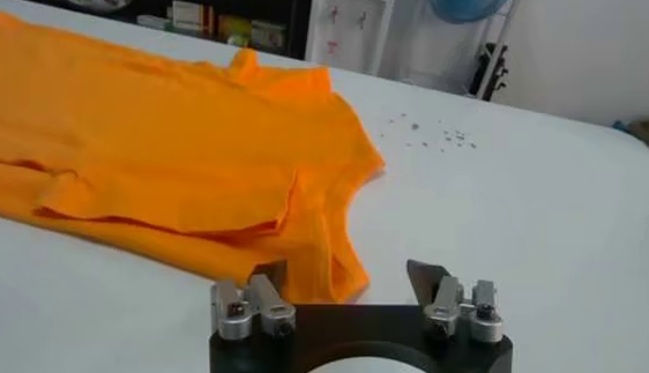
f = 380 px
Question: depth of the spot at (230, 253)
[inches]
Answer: ~9.8 inches.

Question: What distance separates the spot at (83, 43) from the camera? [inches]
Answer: ~19.5 inches.

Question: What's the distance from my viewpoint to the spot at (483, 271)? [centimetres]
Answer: ~27.1 centimetres.

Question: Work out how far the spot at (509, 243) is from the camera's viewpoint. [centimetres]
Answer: ~30.4 centimetres.

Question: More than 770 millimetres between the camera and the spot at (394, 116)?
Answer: Nope.

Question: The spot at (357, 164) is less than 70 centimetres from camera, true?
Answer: Yep.

